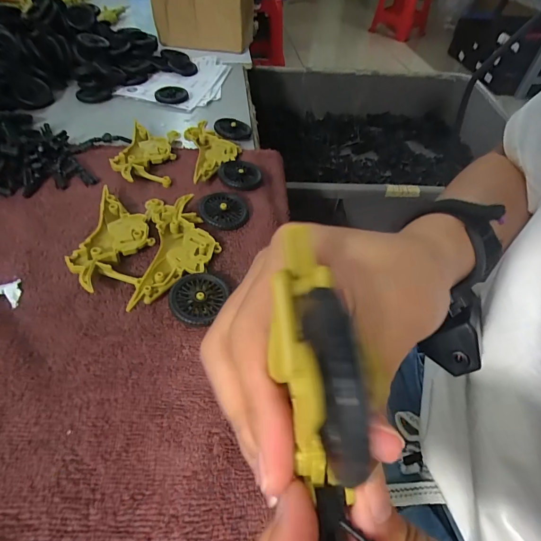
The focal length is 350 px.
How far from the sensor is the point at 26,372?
0.186 meters

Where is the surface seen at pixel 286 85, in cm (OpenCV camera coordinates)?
(3.1, -35.5, 66.7)

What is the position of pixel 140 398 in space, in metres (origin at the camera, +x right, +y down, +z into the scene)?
(-0.068, 0.068, 0.183)

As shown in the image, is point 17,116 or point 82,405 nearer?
point 82,405

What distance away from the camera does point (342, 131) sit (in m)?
0.657

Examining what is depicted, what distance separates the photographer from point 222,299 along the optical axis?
22.1 centimetres

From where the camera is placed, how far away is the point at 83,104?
41.3 centimetres

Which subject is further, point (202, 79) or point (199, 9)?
point (199, 9)

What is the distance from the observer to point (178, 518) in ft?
0.491

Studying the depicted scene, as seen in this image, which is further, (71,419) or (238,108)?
(238,108)

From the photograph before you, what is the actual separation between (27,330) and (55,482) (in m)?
0.090

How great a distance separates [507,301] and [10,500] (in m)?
0.279

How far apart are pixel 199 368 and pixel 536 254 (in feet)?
0.666

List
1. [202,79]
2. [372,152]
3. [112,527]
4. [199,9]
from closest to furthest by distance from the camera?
1. [112,527]
2. [202,79]
3. [199,9]
4. [372,152]

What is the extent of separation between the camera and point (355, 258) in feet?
0.413

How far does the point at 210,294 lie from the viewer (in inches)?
8.74

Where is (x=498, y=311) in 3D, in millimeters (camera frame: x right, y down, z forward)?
(143, 26, 218)

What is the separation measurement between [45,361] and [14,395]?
2.2 centimetres

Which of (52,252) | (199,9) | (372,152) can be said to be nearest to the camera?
(52,252)

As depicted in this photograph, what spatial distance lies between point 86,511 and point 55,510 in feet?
0.043

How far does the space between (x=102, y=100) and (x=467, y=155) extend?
642 mm

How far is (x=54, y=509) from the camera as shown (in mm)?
151

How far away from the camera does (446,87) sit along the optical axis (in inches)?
26.34
